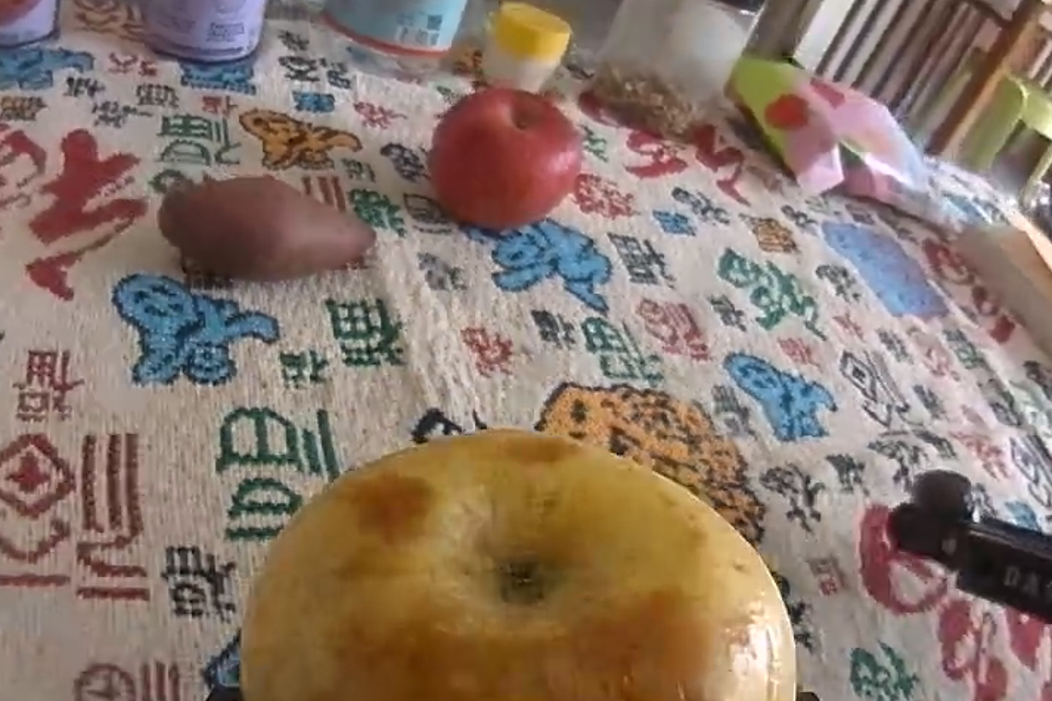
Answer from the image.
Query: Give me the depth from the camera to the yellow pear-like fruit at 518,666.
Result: 8.2 cm
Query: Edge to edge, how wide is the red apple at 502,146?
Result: 6.5 cm
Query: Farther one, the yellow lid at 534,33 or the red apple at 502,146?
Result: The yellow lid
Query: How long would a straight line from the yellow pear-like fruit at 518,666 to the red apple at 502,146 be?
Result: 32.6 cm
